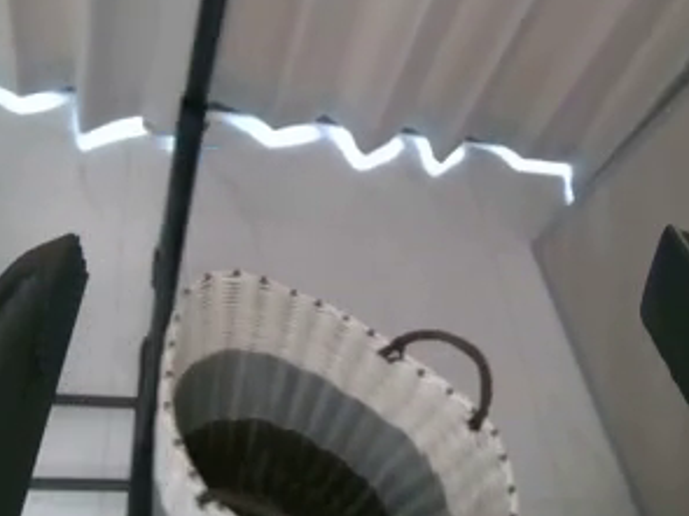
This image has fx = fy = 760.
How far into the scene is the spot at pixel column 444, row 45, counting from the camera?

1451 mm

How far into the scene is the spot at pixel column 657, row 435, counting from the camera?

1394 mm

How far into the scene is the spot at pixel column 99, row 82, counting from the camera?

1413 mm

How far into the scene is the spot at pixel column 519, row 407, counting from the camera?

1472 mm

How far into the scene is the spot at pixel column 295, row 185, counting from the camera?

1635 mm

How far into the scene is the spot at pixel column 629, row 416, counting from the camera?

1457 mm

